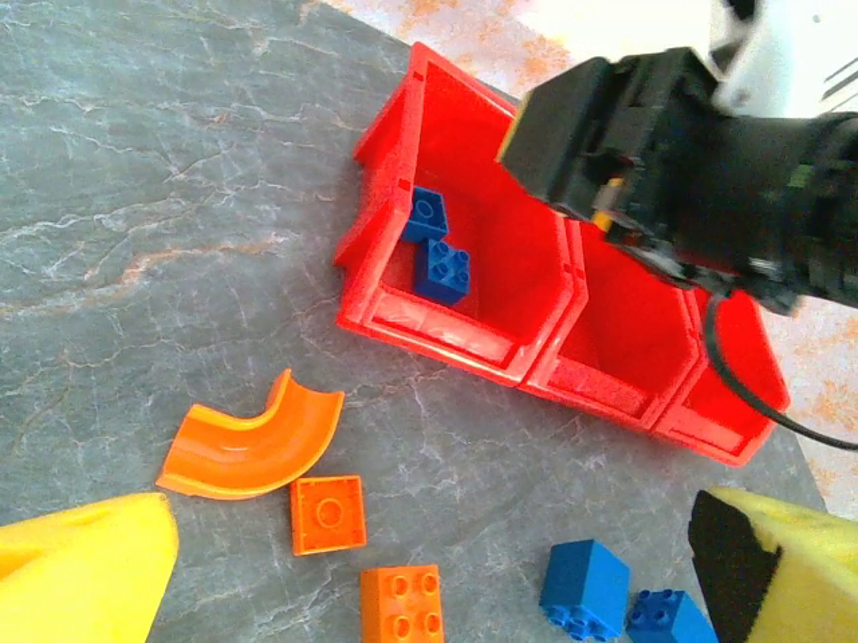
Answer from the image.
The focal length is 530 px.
<question>Hey, how would you shift the tray located at (x=443, y=342) so it ends up where the orange arch located at (x=252, y=440) is? Use the camera's left/right, up/down and forward/back. I need it in cm. Count right and up and forward as positive.</question>
<answer>-8.6, -4.1, -6.1</answer>
<question>where is the orange brick located at (x=402, y=606) relative to the tray located at (x=443, y=342) in camera left/right, up/down, forward/back terms? I need it in cm. Use signs: + is right and up and forward.</question>
<answer>-2.0, -11.5, -6.1</answer>
<question>Does the orange square plate located at (x=329, y=515) come in wider than 2 cm? Answer yes or no.</question>
<answer>Yes.</answer>
